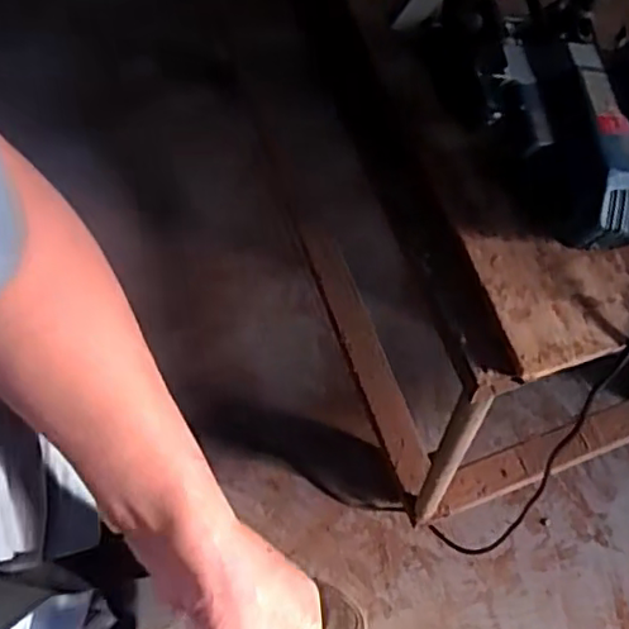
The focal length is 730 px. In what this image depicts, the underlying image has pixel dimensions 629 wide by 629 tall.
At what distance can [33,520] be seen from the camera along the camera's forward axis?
17.95 inches

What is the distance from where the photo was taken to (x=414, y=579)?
122.7cm

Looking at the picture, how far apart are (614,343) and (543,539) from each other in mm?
717

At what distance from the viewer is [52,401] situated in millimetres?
377

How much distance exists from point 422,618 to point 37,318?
1.03m

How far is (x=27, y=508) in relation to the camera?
1.481ft

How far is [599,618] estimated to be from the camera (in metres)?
1.18

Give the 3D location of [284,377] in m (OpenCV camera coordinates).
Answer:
(-0.055, 0.123, 1.434)

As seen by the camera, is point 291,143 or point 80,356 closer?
point 80,356

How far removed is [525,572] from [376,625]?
270mm

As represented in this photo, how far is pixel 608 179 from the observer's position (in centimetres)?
59.3

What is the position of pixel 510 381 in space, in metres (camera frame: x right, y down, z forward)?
(0.184, 0.063, 0.662)

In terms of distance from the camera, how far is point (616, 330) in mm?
644

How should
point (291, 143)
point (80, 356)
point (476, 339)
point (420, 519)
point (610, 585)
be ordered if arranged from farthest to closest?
point (291, 143) → point (610, 585) → point (420, 519) → point (476, 339) → point (80, 356)

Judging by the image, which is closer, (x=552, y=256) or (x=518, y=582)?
(x=552, y=256)

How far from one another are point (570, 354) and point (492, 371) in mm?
72

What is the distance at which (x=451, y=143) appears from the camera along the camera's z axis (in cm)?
74.4

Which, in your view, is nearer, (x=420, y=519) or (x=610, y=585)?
(x=420, y=519)

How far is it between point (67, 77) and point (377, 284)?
0.94 m

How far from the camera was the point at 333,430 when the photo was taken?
4.473ft

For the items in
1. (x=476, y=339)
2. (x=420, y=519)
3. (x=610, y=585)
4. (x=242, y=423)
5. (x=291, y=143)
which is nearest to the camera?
(x=476, y=339)

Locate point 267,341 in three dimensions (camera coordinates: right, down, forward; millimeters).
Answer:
(-88, 53, 1470)

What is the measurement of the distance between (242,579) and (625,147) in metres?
0.47
